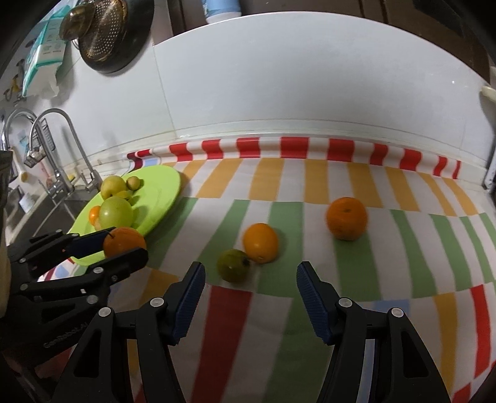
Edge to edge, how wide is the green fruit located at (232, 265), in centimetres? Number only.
2.6
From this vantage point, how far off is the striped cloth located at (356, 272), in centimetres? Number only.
14.3
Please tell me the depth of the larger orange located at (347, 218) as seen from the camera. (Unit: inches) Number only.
6.0
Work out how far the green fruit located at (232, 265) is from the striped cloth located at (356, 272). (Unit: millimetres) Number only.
107
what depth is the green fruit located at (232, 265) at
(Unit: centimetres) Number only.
14.4
